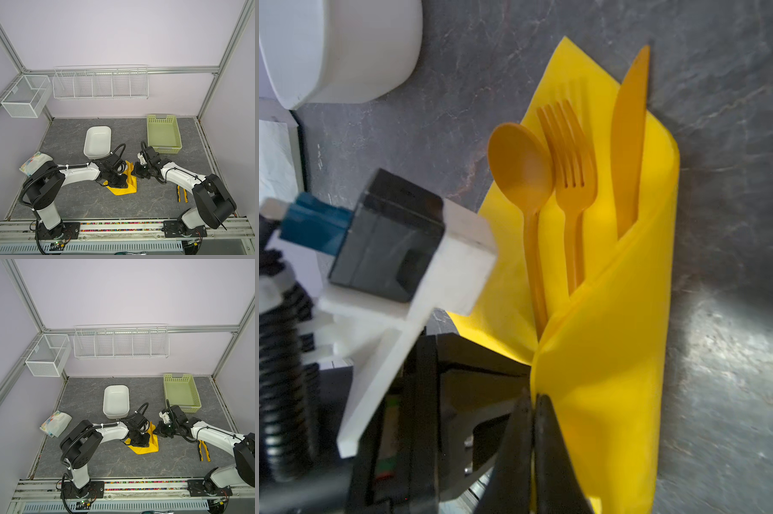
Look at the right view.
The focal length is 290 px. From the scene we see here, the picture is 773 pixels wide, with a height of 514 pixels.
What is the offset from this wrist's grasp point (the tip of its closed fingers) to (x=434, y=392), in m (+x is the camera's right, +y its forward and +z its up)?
(-0.039, 0.032, -0.006)

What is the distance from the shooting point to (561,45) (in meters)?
0.130

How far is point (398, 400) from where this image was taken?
4.91 inches

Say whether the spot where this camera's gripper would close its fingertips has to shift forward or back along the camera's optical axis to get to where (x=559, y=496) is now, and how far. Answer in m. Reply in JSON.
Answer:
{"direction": "back", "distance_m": 0.037}

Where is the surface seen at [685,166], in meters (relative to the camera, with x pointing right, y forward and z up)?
(0.066, 0.108, 0.033)

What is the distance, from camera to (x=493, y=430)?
5.80 inches

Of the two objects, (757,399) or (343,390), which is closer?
(757,399)

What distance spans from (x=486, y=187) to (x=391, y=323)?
11.5 centimetres

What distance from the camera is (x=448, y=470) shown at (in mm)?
137

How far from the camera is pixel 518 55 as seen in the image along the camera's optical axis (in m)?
0.150

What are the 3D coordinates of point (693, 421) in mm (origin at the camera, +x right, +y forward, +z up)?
(82, 131, -71)

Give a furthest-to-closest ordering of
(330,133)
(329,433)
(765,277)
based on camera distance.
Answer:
1. (330,133)
2. (329,433)
3. (765,277)

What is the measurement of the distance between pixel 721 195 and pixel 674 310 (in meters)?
0.049

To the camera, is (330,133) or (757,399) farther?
(330,133)

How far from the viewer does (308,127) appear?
1.411ft

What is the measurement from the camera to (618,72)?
0.384 feet

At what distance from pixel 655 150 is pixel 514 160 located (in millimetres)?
69

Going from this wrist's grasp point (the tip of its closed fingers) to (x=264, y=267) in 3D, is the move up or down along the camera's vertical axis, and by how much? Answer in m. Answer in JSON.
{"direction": "up", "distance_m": 0.045}

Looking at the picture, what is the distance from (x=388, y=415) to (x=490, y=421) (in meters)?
0.048

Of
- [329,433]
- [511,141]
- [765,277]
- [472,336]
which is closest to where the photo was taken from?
[765,277]

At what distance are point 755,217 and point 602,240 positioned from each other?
60 mm

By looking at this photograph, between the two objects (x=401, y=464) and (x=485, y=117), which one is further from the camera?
(x=485, y=117)

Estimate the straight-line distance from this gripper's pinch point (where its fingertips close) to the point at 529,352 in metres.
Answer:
0.099

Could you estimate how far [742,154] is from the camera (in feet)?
0.313

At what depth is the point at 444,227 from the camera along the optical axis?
9.3cm

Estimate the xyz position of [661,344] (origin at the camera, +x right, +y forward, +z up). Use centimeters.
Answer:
(6.3, 12.2, -3.5)

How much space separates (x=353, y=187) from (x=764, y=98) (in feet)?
1.278
